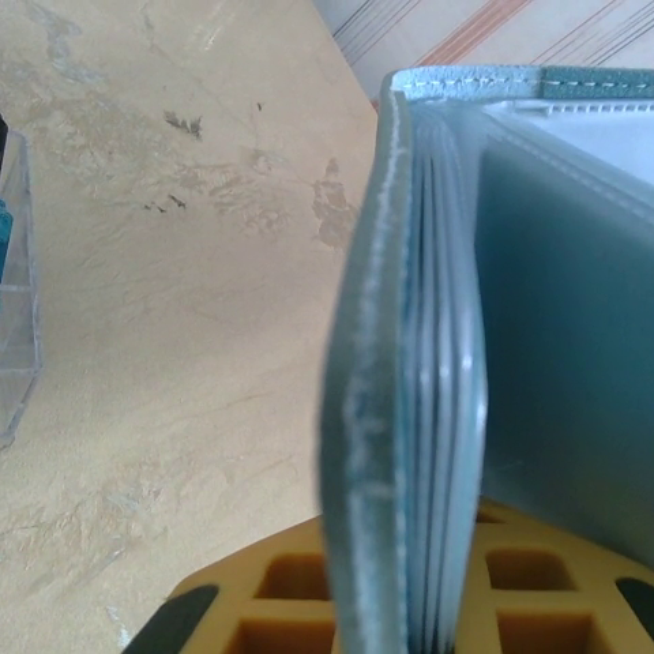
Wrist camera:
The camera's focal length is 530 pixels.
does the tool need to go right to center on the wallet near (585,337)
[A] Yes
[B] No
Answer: A
